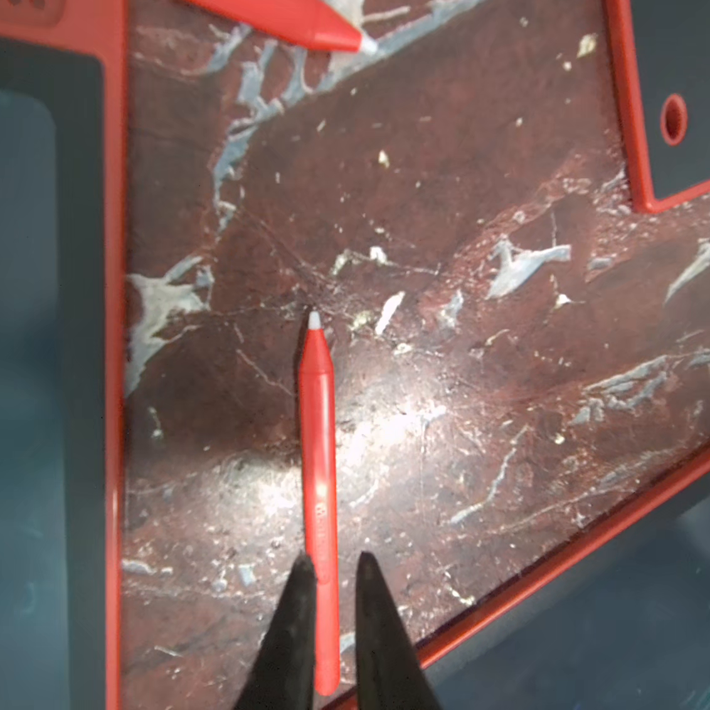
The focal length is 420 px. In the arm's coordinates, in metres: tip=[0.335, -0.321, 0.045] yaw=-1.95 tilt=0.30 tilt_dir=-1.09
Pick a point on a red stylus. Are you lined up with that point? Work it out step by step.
Red stylus: at (316, 374)
Going straight down, the gripper lands at: (318, 507)
Gap right in the picture: about -0.001 m
Gap up in the picture: about 0.036 m
Picture right, in the arm's axes = (cos(yaw), sin(yaw)) = (cos(-1.95), sin(-1.95)) = (-0.370, -0.929)
Picture up, in the arm's axes = (-sin(yaw), cos(yaw)) = (0.929, -0.370)
Move = gap right * picture right + gap up * picture up = -0.001 * (-0.370, -0.929) + 0.036 * (0.929, -0.370) = (0.034, -0.012) m
Goal = tip + move = (0.335, -0.321) + (0.034, -0.012) = (0.369, -0.333) m
Length of the move = sqrt(0.034^2 + (-0.012)^2) = 0.036 m
Lined up (within 0.02 m)? 0.036 >= 0.02, so no
